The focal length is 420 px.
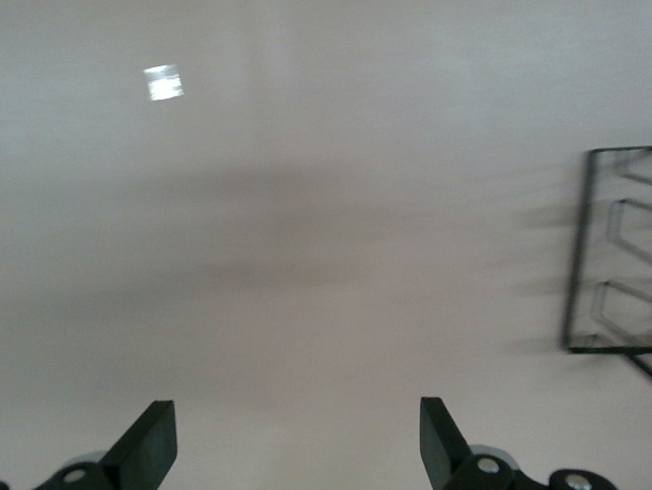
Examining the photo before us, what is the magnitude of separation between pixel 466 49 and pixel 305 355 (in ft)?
1.212

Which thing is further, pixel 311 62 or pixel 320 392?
pixel 320 392

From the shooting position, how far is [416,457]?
20.79 inches

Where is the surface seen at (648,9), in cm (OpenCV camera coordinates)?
(29.0, -21.2, 37.5)

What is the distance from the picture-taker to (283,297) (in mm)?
475

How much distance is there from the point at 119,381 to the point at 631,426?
636mm

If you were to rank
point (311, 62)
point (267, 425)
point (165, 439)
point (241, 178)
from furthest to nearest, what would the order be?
point (267, 425), point (241, 178), point (311, 62), point (165, 439)

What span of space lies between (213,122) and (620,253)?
1.478 ft

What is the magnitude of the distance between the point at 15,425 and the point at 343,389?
0.445 meters

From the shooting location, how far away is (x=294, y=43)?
0.399m

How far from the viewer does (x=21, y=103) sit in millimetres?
429

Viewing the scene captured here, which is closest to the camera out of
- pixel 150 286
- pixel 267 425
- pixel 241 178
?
pixel 241 178

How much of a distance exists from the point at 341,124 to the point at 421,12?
125 mm

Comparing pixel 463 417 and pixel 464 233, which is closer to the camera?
pixel 464 233

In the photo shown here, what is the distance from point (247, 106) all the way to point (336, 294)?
0.729ft

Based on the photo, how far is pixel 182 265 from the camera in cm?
47.1

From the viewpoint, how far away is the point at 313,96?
41.2 centimetres

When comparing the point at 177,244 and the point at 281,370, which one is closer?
the point at 177,244

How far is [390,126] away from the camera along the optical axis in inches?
16.39

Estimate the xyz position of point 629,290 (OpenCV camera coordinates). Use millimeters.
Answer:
(332, 50, 450)

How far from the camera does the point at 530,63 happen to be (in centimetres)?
39.3

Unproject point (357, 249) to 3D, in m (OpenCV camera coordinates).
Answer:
(0.034, 0.005, 0.454)

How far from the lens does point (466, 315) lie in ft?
1.537
